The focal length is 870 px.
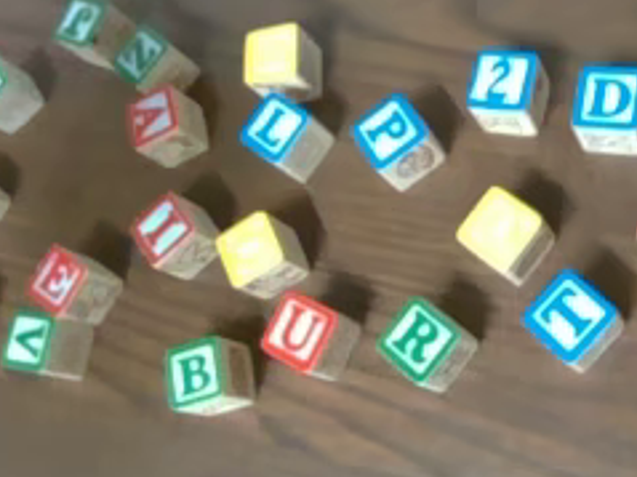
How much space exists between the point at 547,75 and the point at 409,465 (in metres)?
0.200

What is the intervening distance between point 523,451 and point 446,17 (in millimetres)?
228

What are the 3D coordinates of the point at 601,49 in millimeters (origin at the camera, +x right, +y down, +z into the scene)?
(139, -93, 409)

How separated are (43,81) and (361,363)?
290 mm

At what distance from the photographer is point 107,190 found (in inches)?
20.72

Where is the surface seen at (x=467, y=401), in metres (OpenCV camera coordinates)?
(0.070, 0.075, 0.392)

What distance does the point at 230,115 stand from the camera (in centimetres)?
50.1

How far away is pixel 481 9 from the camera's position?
44.7 cm

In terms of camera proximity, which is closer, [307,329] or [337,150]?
[307,329]

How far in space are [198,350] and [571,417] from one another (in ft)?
0.591

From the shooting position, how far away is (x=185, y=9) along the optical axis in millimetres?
540

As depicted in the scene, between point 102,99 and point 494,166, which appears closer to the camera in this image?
point 494,166

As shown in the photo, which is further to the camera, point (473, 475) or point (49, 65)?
point (49, 65)

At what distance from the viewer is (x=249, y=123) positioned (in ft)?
1.487

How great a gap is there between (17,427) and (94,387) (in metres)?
0.053

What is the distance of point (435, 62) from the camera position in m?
0.450

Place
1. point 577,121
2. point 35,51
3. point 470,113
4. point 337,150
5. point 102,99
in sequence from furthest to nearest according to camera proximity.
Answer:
point 35,51, point 102,99, point 337,150, point 470,113, point 577,121

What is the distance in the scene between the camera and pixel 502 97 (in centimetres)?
39.3

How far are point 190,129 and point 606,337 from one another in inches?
9.94

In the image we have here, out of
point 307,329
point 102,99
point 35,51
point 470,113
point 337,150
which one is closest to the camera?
point 307,329

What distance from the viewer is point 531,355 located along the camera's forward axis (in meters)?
0.383

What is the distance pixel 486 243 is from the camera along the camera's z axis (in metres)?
0.377

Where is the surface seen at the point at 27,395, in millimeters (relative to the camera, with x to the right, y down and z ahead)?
(-157, 87, 510)
